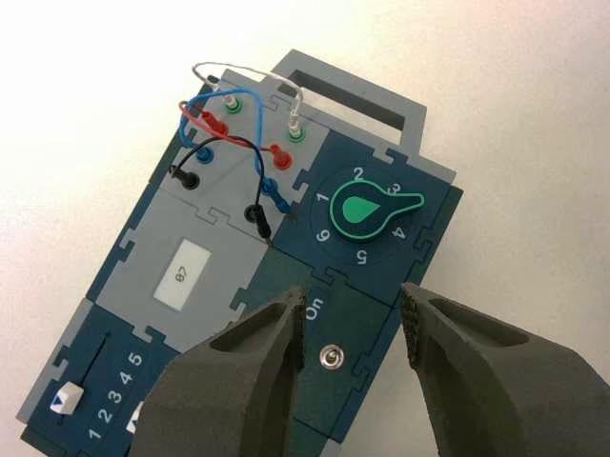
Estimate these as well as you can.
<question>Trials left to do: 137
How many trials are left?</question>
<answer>There are 137 trials left.</answer>
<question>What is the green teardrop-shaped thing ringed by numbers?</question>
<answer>A rotary dial</answer>
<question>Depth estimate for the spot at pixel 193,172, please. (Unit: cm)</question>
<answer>32.4</answer>
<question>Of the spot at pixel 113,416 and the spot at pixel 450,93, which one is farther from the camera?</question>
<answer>spot at pixel 450,93</answer>
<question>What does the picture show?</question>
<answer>A dark two-fingered gripper is above a modular task board with a dial, a switch, a slider and coloured plug cables, on a pale surface.</answer>
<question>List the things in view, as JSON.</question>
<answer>["gripper fingers", "task board", "carry handle", "green dial", "toggle switch", "slider", "small display", "white cable", "blue cable", "red cable", "black cable"]</answer>
